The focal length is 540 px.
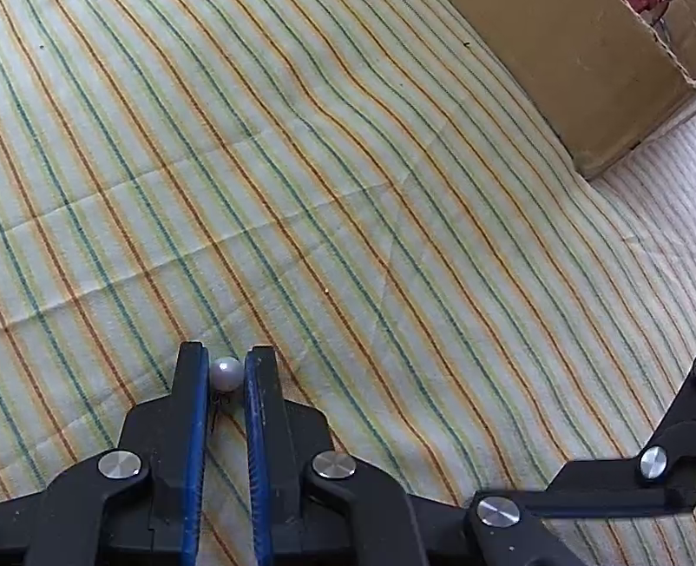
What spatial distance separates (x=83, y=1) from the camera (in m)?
0.146

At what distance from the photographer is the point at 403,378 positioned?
139 mm

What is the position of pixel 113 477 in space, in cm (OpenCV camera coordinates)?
(-3.4, 3.1, 7.3)

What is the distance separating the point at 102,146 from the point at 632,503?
0.167 metres

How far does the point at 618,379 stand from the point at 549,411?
34mm

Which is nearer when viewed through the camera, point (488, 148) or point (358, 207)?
point (358, 207)

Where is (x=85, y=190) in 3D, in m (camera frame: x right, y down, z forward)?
(-0.068, -0.024, 0.125)

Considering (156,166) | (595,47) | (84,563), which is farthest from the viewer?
(595,47)

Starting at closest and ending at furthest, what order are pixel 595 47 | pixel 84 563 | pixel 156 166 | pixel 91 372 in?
pixel 84 563 < pixel 91 372 < pixel 156 166 < pixel 595 47

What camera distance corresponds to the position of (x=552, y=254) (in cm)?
17.0

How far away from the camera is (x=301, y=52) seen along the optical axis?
0.165 metres

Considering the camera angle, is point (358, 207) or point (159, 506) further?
point (358, 207)

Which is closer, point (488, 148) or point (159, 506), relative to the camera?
point (159, 506)

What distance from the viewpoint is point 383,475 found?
83 mm

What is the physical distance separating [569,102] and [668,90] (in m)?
0.043

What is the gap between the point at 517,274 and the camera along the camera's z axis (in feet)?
0.536

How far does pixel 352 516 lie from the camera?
0.074 metres

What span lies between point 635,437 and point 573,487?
5.7 centimetres

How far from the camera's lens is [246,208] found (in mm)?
139

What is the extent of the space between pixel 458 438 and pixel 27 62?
167 millimetres

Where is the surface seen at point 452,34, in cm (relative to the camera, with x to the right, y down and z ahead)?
(4.5, -9.5, 19.3)

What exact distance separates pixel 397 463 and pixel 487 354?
0.135ft

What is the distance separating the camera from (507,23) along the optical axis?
0.183 meters
